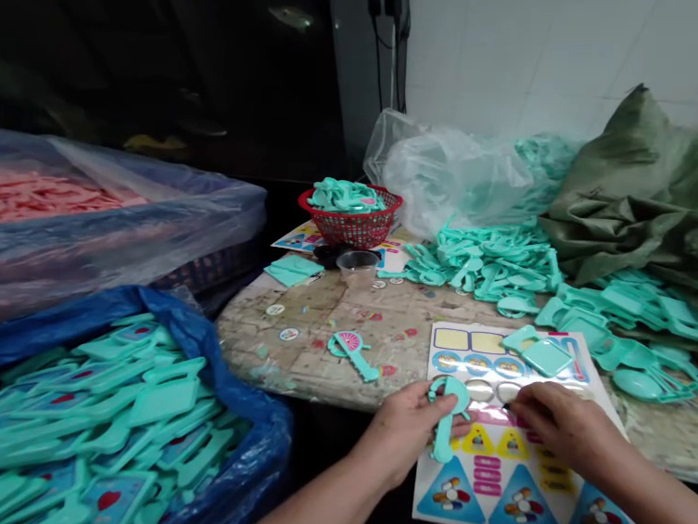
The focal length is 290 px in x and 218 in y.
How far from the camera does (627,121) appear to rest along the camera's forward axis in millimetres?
579

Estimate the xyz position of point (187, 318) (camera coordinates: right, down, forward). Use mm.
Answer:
(-206, 99, 435)

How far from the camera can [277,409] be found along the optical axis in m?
0.318

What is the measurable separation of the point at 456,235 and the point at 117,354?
0.558 m

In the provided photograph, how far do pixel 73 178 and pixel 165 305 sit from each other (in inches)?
30.76

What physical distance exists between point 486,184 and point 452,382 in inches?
20.17

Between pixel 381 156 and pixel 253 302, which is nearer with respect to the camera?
pixel 253 302

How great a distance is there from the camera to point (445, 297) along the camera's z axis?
459mm

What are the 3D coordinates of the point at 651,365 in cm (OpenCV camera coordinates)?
(38.0, 17.5, 29.3)

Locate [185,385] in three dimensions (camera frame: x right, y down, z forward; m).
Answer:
(-0.172, 0.179, 0.355)

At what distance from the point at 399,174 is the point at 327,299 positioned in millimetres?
316

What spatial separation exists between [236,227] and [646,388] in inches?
30.08

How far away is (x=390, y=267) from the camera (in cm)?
54.1

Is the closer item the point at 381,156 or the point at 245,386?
the point at 245,386

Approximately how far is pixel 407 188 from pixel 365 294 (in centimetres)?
25.6

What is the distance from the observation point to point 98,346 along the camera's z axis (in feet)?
1.453

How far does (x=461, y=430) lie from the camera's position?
0.908ft

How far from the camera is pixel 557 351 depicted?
0.334m

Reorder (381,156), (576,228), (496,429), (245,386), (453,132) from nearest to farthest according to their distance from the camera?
(496,429)
(245,386)
(576,228)
(453,132)
(381,156)

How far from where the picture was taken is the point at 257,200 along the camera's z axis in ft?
2.443

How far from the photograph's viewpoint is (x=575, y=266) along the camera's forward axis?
447mm

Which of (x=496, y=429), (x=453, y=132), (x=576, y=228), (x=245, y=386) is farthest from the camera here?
(x=453, y=132)

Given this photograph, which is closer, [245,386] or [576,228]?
[245,386]
